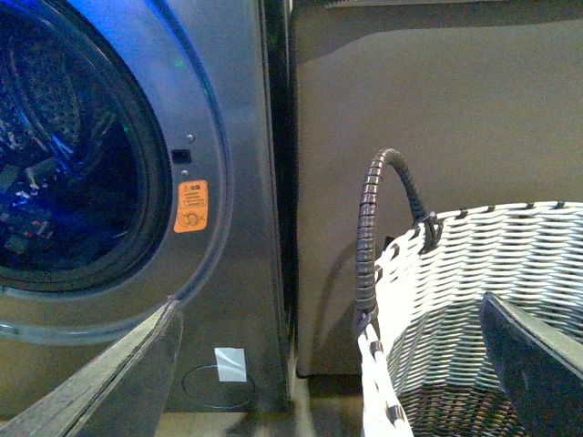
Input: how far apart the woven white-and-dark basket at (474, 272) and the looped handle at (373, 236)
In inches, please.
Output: ~8.7 in
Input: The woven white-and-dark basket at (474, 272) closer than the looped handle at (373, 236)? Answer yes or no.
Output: No.
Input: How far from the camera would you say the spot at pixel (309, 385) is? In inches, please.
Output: It's about 24.2 in away.
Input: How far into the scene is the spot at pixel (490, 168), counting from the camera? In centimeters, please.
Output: Looks like 37.5 cm.
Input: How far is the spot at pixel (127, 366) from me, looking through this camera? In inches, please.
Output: Depth: 2.8 in.
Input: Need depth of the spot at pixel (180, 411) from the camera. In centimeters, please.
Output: Estimated at 59.1 cm.
